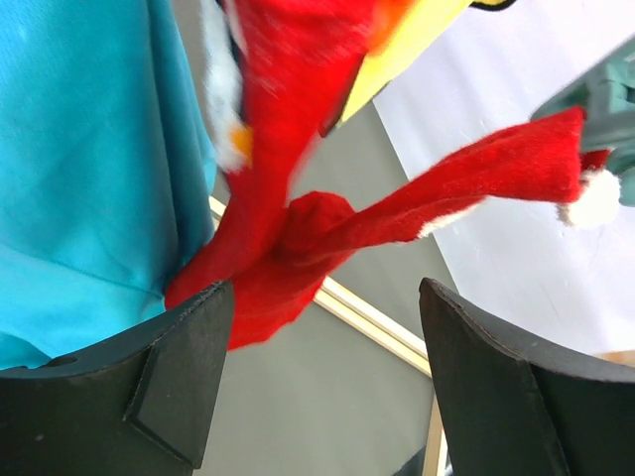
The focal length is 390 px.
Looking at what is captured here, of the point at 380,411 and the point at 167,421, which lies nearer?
the point at 167,421

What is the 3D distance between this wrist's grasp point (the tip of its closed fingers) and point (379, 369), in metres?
0.388

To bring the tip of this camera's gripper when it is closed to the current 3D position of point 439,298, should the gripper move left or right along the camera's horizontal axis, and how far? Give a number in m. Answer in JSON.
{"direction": "right", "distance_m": 0.036}

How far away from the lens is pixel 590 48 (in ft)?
1.675

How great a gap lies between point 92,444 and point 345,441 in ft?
1.395

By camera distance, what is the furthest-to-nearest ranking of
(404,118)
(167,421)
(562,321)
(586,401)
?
(404,118)
(562,321)
(167,421)
(586,401)

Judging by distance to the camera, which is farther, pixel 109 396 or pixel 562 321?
pixel 562 321

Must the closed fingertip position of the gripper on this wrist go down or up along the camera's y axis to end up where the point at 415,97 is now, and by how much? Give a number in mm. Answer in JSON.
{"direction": "up", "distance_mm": 280}

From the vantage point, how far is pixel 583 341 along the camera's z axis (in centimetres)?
57.2

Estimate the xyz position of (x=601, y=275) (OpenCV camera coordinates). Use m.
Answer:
(0.396, 0.052, 0.543)

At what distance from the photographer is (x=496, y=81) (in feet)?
1.984

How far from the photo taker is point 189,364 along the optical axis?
102 mm

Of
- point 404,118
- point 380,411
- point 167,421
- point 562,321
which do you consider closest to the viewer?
point 167,421

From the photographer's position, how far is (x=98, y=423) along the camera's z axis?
63 millimetres

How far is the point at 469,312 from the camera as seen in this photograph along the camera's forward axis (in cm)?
10.5

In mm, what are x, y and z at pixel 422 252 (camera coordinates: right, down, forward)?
(164, 23, 640)

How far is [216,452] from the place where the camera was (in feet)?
1.164

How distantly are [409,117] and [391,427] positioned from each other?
0.533m

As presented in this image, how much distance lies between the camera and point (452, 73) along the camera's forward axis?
25.73 inches

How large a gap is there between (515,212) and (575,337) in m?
0.209

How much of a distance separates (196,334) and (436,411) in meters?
0.498

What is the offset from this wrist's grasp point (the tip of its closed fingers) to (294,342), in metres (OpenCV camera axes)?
(-0.033, 0.100, 0.293)

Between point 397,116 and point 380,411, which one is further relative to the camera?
point 397,116

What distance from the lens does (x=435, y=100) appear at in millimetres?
685

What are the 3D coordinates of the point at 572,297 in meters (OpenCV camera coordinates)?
(0.375, 0.087, 0.575)

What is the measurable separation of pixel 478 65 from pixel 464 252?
31.2cm

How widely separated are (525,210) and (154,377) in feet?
2.088
